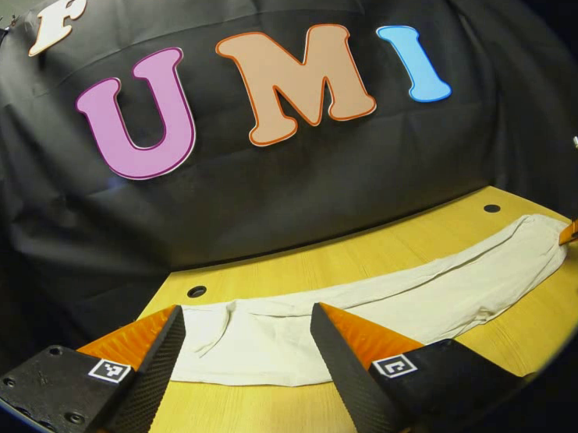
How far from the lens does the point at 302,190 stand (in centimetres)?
57.5

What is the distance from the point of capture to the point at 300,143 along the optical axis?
0.526 m

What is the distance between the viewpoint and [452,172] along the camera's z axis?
0.611 m

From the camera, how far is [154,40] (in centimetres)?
35.8

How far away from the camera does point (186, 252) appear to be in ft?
2.008

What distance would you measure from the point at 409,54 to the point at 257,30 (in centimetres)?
40.4

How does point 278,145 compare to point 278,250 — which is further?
point 278,250

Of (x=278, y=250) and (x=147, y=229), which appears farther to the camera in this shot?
(x=278, y=250)

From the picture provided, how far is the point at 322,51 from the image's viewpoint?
442mm

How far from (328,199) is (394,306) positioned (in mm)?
324

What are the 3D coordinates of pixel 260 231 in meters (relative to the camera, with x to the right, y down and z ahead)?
(-0.068, 0.043, 0.612)

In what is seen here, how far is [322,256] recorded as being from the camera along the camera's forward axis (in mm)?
602

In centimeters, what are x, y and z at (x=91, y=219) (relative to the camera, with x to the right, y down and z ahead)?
(-50.0, 1.6, 49.4)

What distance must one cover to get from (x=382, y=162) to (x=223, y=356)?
0.575 m

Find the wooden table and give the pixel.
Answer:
[246,421]

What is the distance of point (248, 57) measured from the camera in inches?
16.47

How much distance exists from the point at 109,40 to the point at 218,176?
1.602 ft
